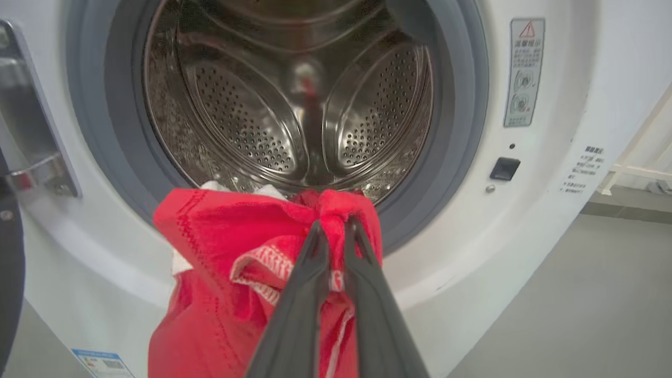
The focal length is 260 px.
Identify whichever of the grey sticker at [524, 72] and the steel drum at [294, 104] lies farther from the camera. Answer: The steel drum.
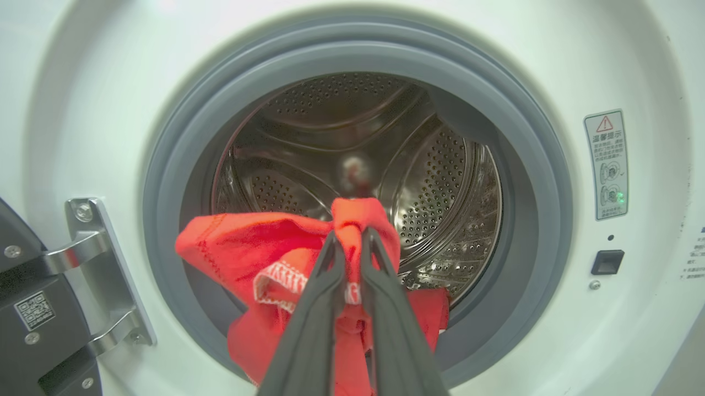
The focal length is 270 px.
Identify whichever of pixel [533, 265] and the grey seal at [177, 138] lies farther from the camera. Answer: Pixel [533, 265].
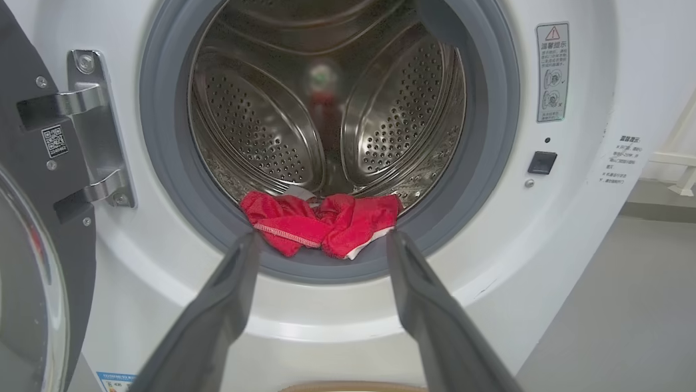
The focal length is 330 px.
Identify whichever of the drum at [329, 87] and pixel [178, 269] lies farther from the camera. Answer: The drum at [329, 87].
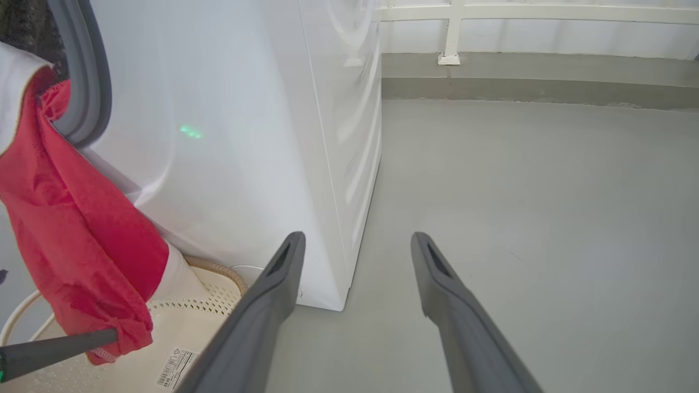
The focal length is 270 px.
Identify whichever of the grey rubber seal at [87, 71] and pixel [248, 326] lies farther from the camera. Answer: The grey rubber seal at [87, 71].
